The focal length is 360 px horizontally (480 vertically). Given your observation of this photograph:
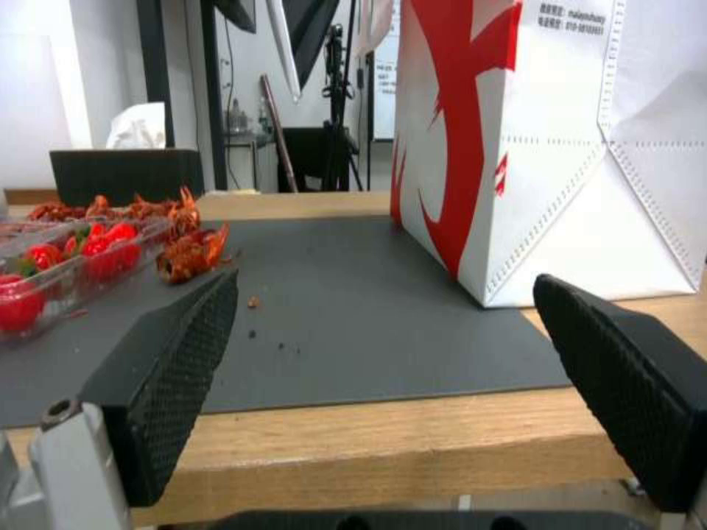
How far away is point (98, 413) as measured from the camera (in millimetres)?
66

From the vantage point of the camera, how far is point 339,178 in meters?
2.340

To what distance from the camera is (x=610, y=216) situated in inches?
10.65

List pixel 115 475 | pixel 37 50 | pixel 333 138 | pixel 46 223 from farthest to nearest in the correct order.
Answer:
pixel 333 138 > pixel 37 50 > pixel 46 223 > pixel 115 475

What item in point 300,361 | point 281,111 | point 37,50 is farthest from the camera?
point 281,111

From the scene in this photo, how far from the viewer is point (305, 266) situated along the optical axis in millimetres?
363

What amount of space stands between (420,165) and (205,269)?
244 millimetres

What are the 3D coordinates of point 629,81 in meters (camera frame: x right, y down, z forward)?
(0.195, -0.100, 0.252)

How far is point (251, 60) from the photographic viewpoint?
258.2 centimetres

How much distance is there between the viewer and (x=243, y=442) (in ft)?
0.535

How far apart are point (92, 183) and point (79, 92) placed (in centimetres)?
18.3

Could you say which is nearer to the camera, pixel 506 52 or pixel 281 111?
pixel 506 52

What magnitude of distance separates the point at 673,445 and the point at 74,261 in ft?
1.131

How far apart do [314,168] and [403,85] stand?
233.4cm

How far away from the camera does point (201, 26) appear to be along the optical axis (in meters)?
1.171

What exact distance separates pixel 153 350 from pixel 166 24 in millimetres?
1091

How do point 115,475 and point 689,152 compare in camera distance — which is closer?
point 115,475

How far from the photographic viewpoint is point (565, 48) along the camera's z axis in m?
0.240

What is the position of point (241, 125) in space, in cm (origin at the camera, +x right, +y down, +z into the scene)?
(-62.6, -58.5, 194.6)

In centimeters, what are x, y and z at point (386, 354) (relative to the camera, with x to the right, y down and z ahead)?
(1.9, 4.0, 22.2)

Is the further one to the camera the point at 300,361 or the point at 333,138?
the point at 333,138

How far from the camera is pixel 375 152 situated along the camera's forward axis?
2.749 metres

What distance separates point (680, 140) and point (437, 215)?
0.186 meters
